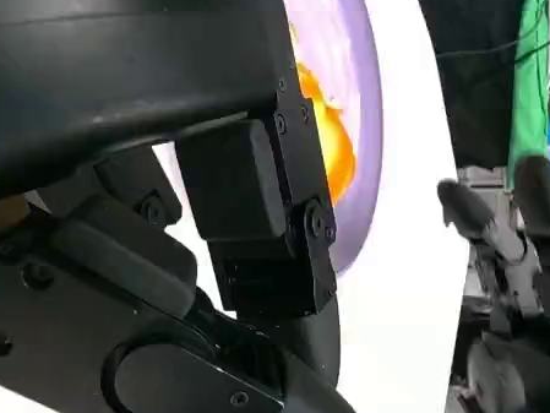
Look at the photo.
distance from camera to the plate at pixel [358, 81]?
The depth is 33.2 cm.
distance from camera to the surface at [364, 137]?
The depth is 33.3 cm.
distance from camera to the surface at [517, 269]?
The depth is 23.3 cm.
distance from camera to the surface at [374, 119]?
The depth is 33.9 cm.
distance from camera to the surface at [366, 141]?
The depth is 33.4 cm.
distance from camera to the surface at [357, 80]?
The depth is 33.1 cm.
